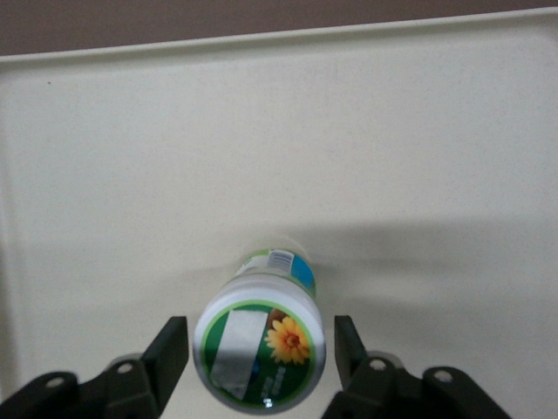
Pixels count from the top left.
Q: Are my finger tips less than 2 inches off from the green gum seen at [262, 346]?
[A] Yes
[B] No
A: A
